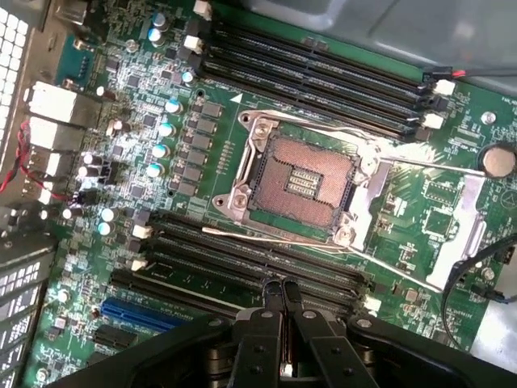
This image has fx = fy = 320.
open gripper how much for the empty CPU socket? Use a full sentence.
The width across the empty CPU socket works out to 5.9 cm.
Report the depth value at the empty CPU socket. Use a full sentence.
The empty CPU socket lies at roughly 20.2 cm from the camera.
